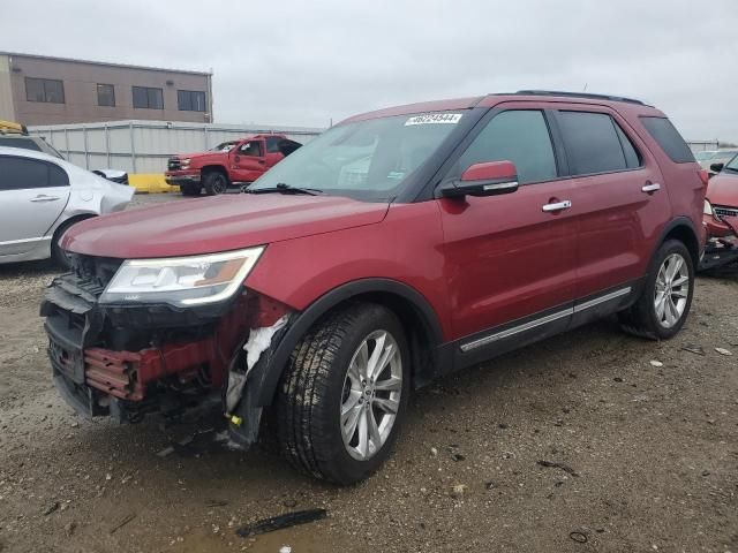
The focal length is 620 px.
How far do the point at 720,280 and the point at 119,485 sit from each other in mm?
6885

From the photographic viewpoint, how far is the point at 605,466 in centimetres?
302

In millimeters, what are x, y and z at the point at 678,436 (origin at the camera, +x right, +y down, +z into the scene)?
(1656, 854, 3330)

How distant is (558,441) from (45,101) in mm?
47677

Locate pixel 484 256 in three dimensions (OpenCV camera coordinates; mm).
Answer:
(609, -106, 3270)

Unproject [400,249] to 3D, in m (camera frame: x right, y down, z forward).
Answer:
(0.15, -0.13, 2.89)

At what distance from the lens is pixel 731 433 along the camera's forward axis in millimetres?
3354

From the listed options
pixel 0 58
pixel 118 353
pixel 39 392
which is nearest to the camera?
pixel 118 353

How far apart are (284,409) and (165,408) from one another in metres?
0.48

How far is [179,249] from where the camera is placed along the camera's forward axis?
244 centimetres

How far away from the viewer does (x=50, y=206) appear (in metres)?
7.14

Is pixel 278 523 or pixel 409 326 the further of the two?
pixel 409 326

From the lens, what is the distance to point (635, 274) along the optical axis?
14.5 ft

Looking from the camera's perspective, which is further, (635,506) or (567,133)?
(567,133)

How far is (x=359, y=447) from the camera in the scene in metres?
2.83

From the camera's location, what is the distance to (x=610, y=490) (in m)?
2.81

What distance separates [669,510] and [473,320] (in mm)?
1224

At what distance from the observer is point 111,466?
3.07 meters

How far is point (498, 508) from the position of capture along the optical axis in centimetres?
268

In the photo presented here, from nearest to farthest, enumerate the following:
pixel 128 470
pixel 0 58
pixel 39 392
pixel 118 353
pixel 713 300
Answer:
1. pixel 118 353
2. pixel 128 470
3. pixel 39 392
4. pixel 713 300
5. pixel 0 58

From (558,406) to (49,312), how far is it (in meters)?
2.84

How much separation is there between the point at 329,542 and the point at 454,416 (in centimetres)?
131

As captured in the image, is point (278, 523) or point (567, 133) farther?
point (567, 133)
